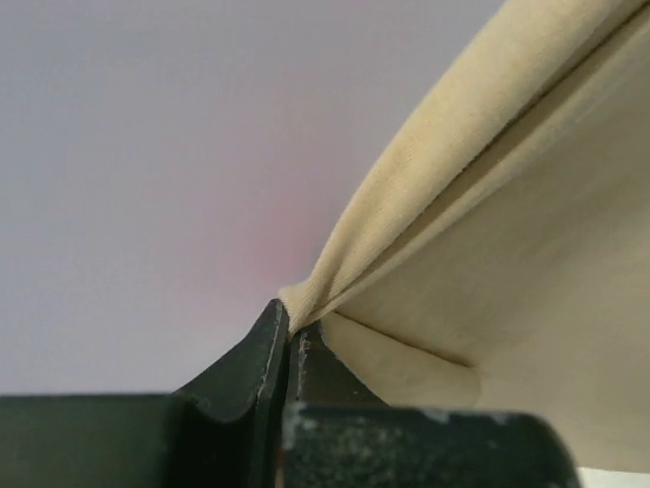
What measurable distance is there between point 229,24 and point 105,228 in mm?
192

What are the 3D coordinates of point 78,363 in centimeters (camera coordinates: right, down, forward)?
(-27.0, 13.1, 48.8)

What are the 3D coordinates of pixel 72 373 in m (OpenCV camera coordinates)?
(-0.281, 0.143, 0.495)

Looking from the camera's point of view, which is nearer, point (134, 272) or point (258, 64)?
point (258, 64)

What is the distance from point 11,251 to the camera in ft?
1.146

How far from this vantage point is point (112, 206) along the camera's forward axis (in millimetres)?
367

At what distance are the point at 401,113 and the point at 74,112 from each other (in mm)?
290

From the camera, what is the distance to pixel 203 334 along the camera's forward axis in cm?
56.9

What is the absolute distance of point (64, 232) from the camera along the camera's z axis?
0.361m

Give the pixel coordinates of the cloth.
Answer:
(500, 244)

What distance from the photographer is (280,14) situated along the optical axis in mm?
324

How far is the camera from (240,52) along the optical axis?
329 millimetres

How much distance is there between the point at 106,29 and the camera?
0.276m

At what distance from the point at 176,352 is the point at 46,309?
0.188 meters

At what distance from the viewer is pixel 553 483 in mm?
30

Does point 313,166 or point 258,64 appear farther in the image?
point 313,166

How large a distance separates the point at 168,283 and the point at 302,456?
46.7 centimetres

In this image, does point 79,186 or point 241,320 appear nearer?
point 79,186
